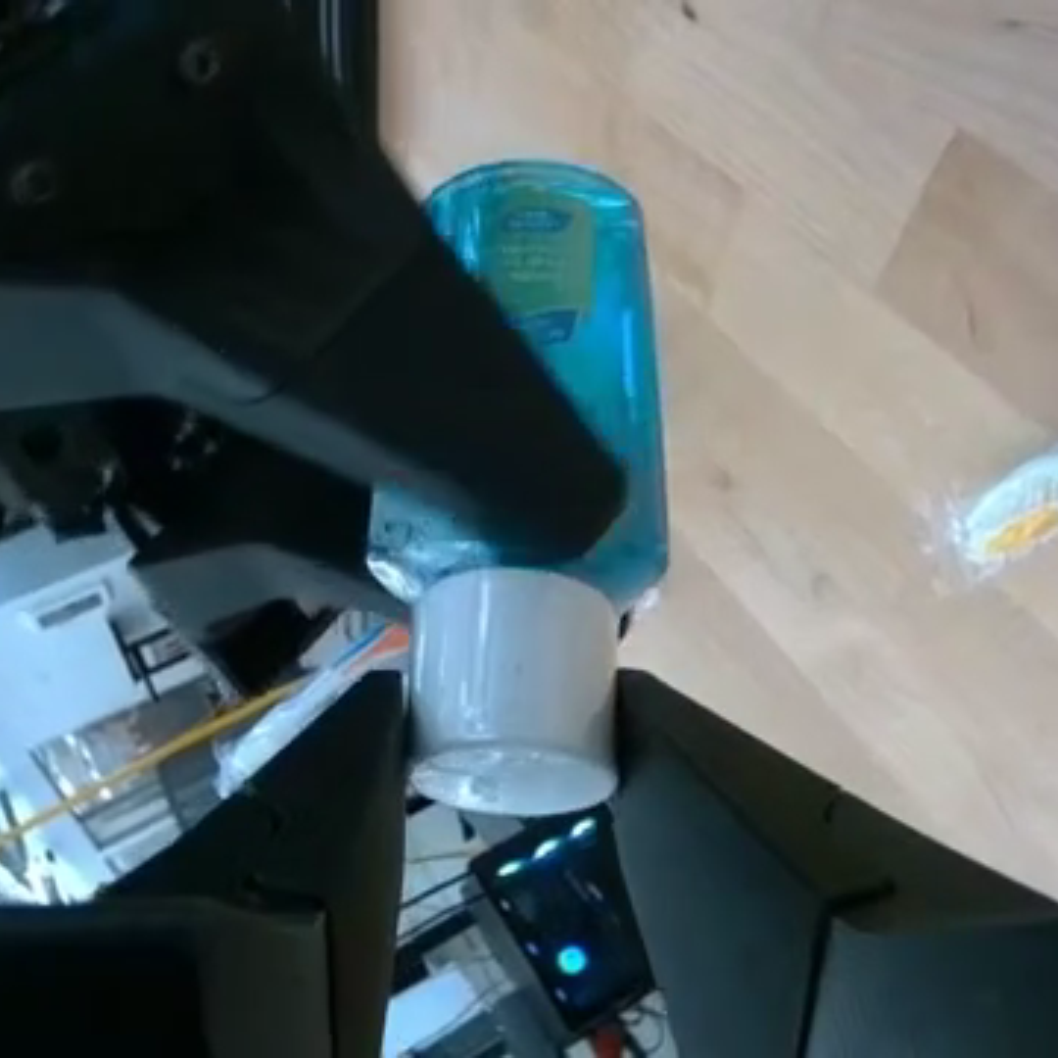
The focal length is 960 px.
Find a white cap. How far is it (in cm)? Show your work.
Location: (515, 627)
Opposite edges: (512, 571), (512, 812)
Span in the image = 812 - 571 = 241 px
Real span ~ 2.6 cm
Distance = focal length * real span / span in the image = 960 * 2.6 / 241 = 10.4 cm
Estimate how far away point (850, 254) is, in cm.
25.8
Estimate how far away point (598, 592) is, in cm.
10.2
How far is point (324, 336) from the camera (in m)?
0.104
